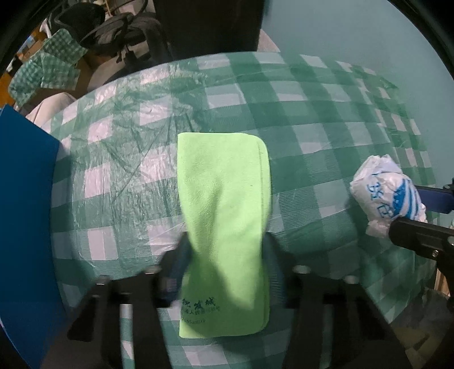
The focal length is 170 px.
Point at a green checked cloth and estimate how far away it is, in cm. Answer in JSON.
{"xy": [320, 115], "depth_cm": 14.0}
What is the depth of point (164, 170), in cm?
12.4
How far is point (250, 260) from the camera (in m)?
0.111
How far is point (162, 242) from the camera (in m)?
0.112
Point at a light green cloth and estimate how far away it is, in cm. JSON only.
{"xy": [223, 171], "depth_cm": 12.5}
